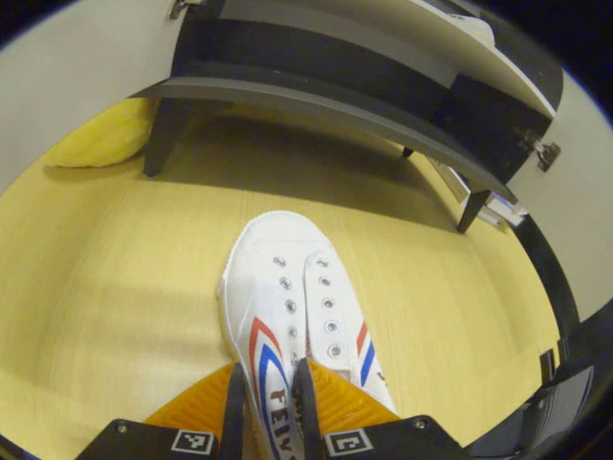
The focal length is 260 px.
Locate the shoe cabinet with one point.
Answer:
(334, 102)

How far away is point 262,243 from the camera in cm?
18.0

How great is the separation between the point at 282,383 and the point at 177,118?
261 mm

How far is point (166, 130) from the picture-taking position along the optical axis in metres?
0.21

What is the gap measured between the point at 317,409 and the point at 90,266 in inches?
7.97

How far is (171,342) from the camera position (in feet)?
0.45

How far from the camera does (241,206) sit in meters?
0.25

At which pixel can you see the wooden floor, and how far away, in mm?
[83, 298], 127 mm

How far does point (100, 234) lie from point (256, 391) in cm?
19.7

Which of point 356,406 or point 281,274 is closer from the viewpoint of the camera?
point 356,406

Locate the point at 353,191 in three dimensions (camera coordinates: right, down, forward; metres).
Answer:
(0.066, -0.060, 0.342)

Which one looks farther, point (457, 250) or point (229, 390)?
point (457, 250)

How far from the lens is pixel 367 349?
5.48 inches

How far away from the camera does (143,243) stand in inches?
7.21

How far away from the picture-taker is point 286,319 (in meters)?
0.14

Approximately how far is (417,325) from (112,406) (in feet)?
0.89

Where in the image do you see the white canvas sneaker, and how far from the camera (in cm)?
(293,338), 13.4 cm

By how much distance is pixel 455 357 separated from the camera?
0.20 m

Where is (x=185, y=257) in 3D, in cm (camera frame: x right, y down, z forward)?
(-10.0, 2.4, 19.0)

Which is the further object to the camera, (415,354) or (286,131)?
(286,131)
